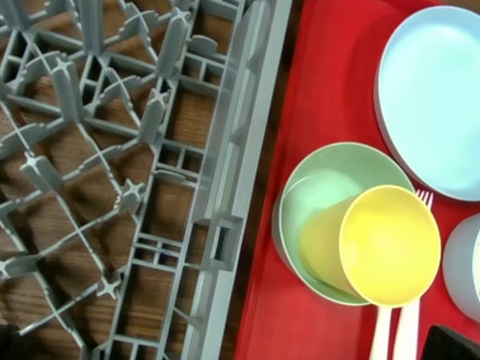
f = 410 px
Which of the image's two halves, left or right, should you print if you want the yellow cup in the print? right
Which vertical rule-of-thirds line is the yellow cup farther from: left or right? left
